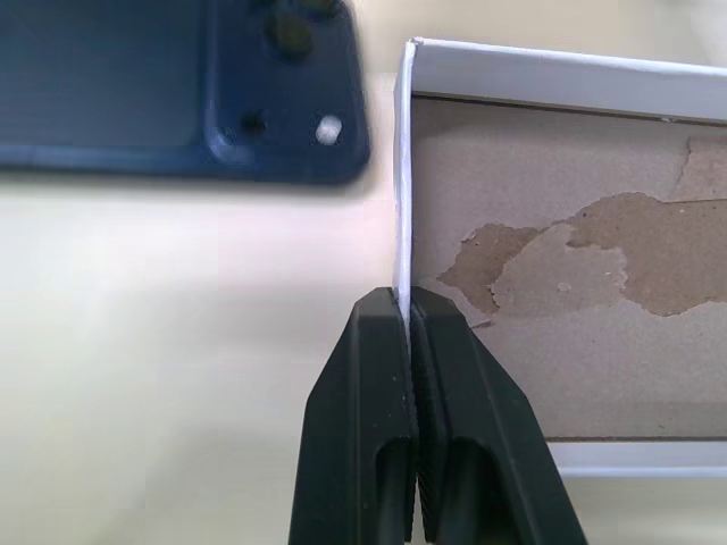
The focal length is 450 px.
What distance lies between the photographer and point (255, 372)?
9.8 centimetres

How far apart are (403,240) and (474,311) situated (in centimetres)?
2.8

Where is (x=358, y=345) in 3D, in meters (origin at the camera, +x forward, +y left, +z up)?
(0.071, 0.000, -0.012)

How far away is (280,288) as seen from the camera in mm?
106

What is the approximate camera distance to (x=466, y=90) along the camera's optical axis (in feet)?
0.367

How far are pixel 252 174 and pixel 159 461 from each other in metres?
0.069

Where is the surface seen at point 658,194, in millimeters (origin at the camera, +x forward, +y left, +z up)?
(119, -81, 21)

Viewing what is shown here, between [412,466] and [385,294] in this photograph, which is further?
[385,294]

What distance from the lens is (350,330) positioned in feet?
0.247

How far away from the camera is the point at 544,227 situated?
0.111m

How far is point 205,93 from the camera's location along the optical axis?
11.9 cm

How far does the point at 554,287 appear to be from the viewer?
10.9 cm

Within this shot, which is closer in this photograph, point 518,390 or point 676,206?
point 518,390

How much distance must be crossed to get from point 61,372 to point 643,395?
0.133m

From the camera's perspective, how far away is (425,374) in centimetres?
6.7

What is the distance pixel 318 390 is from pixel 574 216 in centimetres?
8.4

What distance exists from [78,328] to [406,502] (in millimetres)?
78

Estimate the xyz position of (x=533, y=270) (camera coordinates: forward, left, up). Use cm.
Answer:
(10.9, -4.3, 0.0)

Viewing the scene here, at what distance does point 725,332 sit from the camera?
11.3cm

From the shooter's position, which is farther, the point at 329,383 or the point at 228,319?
the point at 228,319

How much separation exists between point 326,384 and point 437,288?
4.6 centimetres
